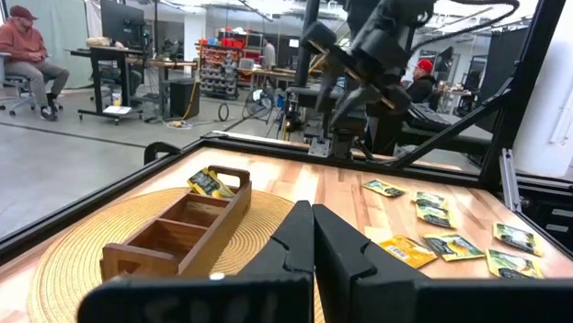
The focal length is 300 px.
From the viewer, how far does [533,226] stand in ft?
1.76

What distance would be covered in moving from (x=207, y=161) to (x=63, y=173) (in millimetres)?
2220

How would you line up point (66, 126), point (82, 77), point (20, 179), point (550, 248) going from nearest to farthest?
point (550, 248) < point (20, 179) < point (66, 126) < point (82, 77)

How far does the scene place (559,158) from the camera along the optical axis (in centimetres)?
335.8

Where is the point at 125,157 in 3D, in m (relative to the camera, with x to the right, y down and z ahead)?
(-1.431, -0.033, 2.639)

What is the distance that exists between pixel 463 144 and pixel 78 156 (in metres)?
2.90

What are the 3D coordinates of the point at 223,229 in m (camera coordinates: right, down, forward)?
(-0.080, 0.085, 0.373)

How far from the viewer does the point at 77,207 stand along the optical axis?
0.41 meters

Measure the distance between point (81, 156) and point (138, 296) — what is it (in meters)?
3.10

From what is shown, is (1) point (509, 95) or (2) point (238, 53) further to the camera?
(2) point (238, 53)

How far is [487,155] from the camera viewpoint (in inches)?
27.60

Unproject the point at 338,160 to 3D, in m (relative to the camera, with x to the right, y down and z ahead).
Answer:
(0.128, -0.002, 0.731)

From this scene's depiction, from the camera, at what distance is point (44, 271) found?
31.8cm

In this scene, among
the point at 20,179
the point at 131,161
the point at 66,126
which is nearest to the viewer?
the point at 20,179

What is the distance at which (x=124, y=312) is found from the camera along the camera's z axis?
0.04 meters

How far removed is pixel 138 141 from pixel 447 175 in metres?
3.02

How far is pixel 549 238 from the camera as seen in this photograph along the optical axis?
499mm

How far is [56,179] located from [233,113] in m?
2.37

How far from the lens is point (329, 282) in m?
0.08

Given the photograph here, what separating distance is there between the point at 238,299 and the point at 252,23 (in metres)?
4.89

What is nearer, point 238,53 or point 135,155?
point 135,155

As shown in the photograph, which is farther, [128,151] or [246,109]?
[246,109]

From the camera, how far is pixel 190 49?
4566 mm
